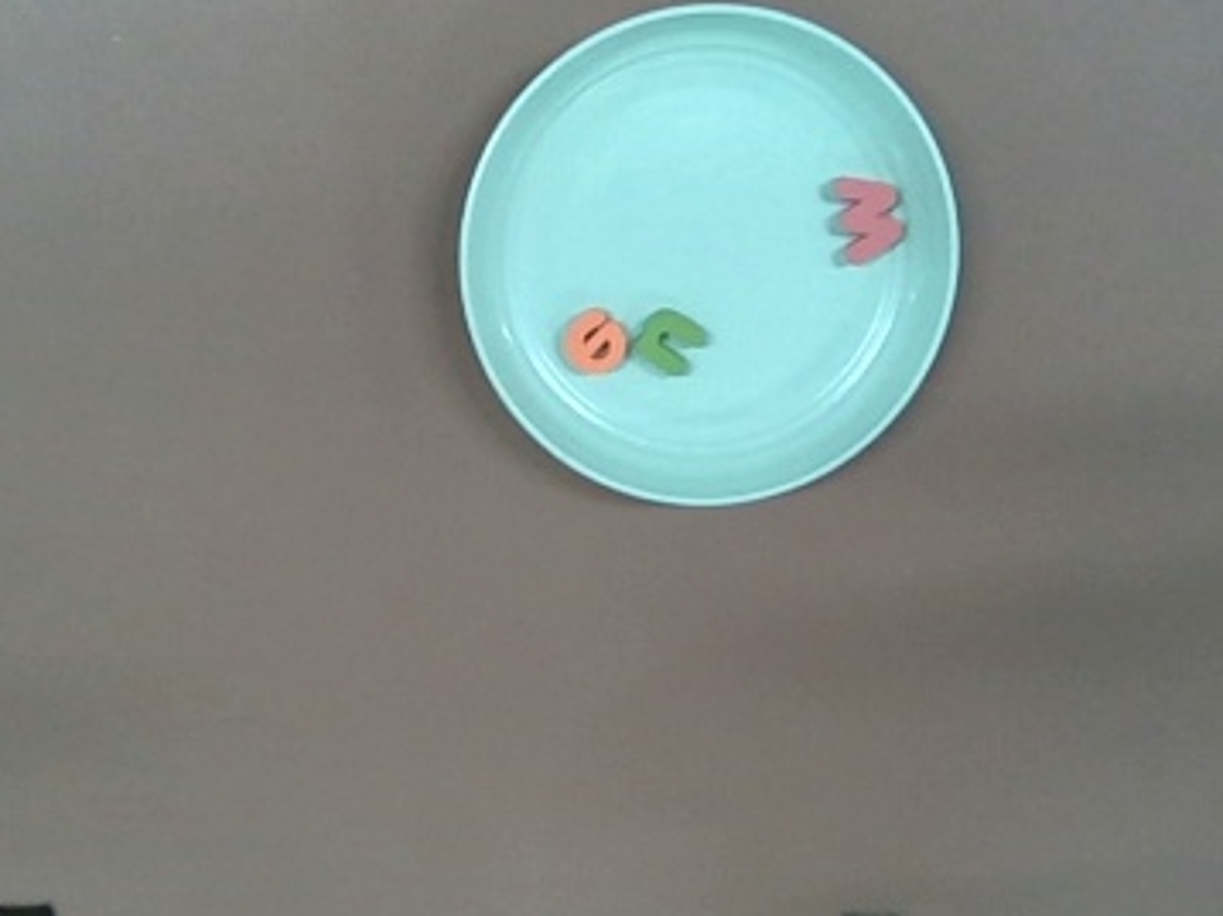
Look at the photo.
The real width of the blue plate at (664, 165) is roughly 19.8cm.
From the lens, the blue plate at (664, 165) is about 53.9cm away.
